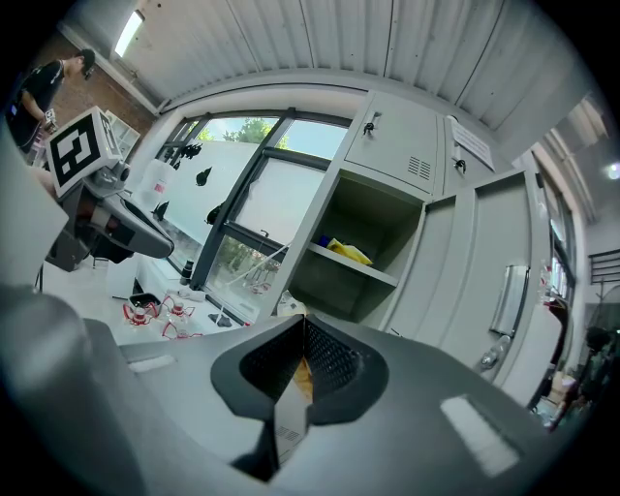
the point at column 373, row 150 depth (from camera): 0.355 meters
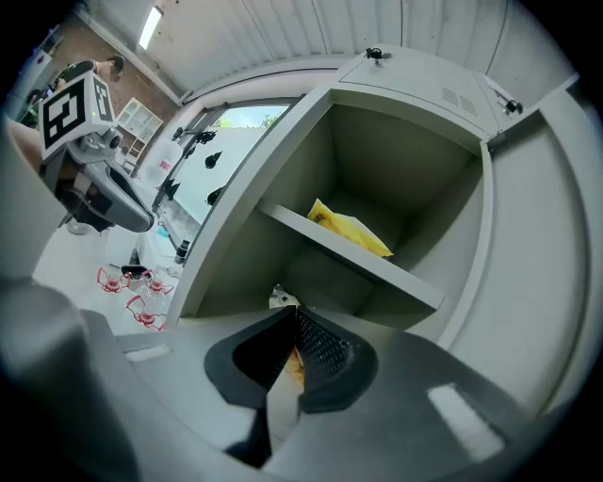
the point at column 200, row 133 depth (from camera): 1.790 meters
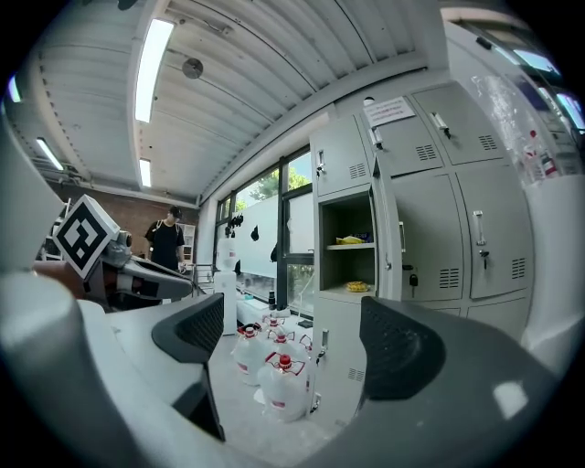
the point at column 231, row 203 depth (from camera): 3.058 meters
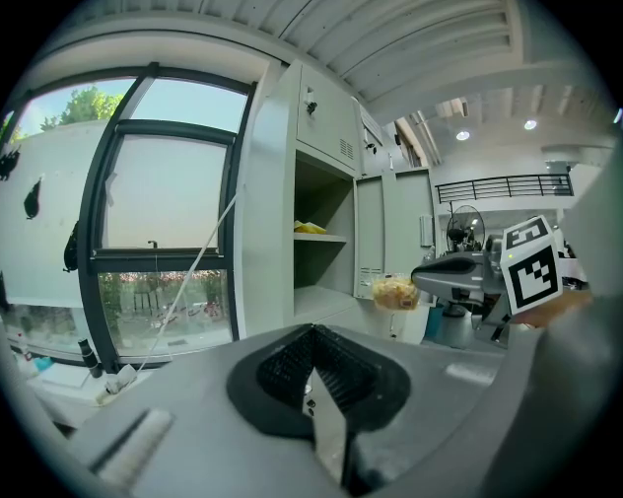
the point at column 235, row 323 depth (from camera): 0.832 meters
